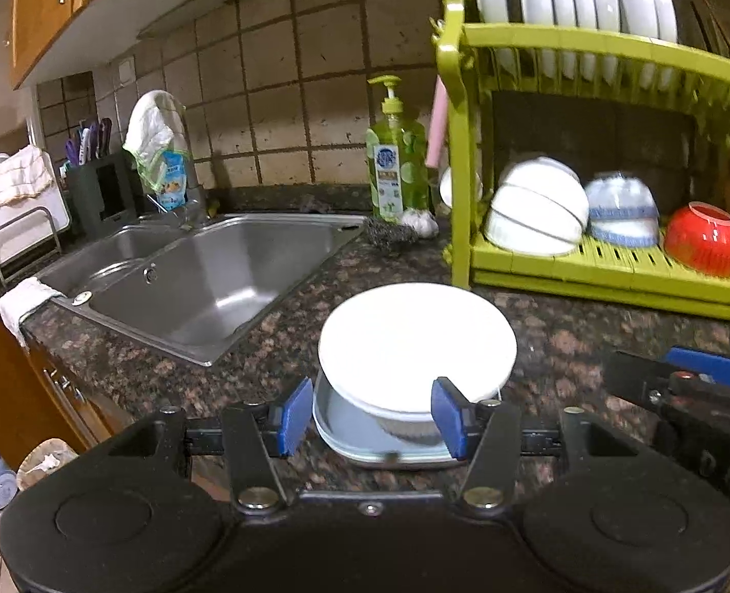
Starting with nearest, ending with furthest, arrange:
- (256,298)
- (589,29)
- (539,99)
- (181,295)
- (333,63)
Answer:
(589,29) → (539,99) → (333,63) → (181,295) → (256,298)

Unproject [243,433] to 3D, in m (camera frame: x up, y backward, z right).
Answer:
(-0.032, -0.083, -0.029)

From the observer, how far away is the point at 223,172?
2.879ft

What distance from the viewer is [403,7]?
0.53 metres

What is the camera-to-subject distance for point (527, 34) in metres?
0.27

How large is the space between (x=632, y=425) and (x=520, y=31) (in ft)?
1.18

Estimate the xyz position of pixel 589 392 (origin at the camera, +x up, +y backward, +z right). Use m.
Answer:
(-0.081, -0.275, 0.188)

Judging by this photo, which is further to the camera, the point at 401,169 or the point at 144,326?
the point at 144,326

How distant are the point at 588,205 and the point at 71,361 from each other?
0.70 meters

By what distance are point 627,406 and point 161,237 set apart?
98.3cm

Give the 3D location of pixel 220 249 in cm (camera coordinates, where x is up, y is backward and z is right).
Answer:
(10.5, -80.8, -32.2)

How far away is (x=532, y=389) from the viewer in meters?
0.29

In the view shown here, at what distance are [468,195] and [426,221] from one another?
0.673 feet

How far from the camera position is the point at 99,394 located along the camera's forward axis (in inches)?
13.35

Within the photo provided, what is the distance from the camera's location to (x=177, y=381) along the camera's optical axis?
1.131ft

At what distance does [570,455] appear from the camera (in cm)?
6.8

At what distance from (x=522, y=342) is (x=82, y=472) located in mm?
360

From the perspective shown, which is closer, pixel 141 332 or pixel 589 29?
pixel 589 29

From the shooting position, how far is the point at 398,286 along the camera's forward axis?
0.30m

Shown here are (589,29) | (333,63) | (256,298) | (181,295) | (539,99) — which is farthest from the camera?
(256,298)

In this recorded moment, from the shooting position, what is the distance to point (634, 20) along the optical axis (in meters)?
0.24

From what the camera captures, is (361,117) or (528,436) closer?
(528,436)

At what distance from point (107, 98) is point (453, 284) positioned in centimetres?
125.2
